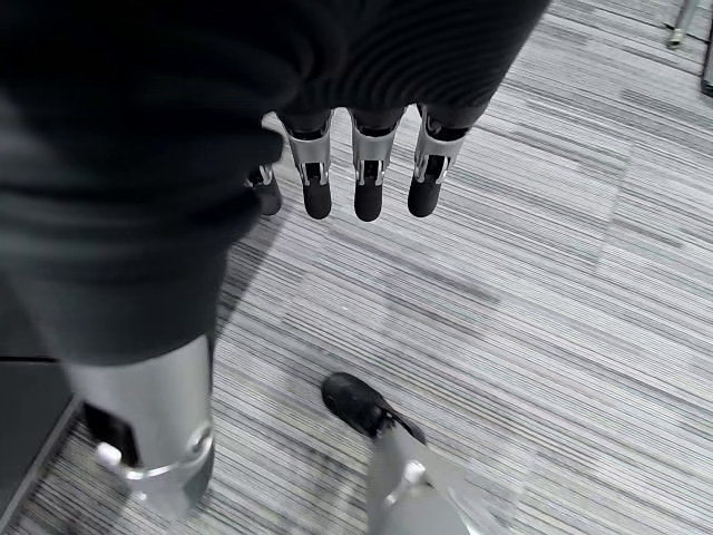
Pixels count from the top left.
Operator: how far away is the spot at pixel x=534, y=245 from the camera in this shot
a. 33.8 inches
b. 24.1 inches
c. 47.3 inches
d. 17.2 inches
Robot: b
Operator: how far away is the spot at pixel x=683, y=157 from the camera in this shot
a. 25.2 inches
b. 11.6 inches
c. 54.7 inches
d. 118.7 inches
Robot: a
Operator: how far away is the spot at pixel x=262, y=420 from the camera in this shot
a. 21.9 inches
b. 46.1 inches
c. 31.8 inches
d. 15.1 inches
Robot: a
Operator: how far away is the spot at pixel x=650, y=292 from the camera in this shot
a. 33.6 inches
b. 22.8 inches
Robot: b
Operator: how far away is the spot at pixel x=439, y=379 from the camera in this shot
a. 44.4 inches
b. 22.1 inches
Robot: b
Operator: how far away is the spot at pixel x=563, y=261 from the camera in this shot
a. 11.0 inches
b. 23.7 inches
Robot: b
